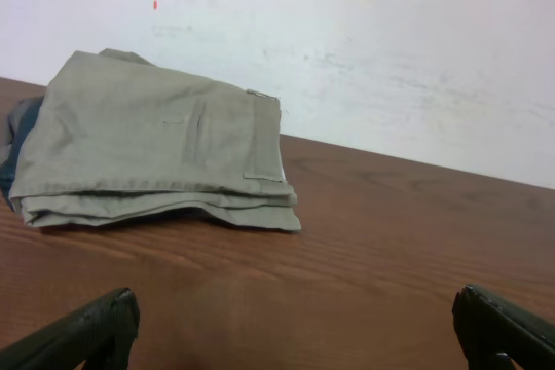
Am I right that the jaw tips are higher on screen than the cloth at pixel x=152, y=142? No.
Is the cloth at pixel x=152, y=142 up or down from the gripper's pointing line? It's down in the gripper's frame.
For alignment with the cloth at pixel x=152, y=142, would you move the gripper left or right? Should be left.
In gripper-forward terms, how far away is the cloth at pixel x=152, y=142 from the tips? 26.5cm from the fingertips.
